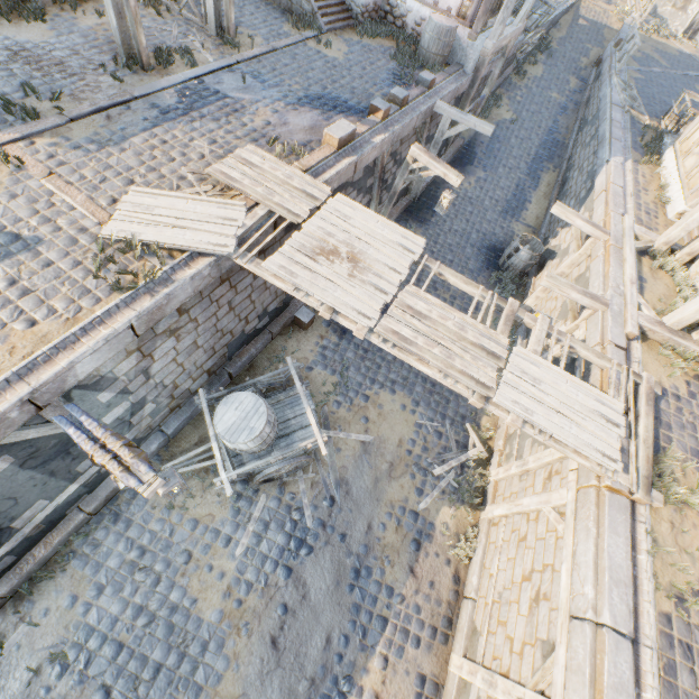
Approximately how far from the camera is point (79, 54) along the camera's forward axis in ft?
26.1

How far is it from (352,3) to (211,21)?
4991mm

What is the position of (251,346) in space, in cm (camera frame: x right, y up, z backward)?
(-232, 8, -853)

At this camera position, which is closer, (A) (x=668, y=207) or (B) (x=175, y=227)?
(B) (x=175, y=227)

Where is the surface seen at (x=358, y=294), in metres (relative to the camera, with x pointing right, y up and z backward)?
(0.15, 0.90, -5.85)

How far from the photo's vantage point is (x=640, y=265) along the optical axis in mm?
8486

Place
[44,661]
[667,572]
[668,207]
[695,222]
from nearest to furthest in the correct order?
[667,572]
[44,661]
[695,222]
[668,207]

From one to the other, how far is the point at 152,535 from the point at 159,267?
4.87m

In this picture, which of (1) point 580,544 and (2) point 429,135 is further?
(2) point 429,135

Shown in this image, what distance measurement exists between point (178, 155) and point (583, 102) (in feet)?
61.4

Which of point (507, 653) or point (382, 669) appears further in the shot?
point (382, 669)

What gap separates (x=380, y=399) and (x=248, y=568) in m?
4.50

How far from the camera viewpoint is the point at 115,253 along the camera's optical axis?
18.4ft

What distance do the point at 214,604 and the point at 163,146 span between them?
8602mm

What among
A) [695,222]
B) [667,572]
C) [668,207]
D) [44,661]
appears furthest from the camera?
[668,207]

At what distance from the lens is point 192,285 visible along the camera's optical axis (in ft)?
18.9

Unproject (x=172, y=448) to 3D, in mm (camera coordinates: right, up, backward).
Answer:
(-3665, -2037, -7431)

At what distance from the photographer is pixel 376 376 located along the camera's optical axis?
9282 millimetres

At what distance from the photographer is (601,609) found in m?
4.44

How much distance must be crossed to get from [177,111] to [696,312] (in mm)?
11139

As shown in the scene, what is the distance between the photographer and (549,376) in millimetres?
5856

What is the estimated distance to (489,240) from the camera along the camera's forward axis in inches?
513

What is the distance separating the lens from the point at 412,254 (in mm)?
6604
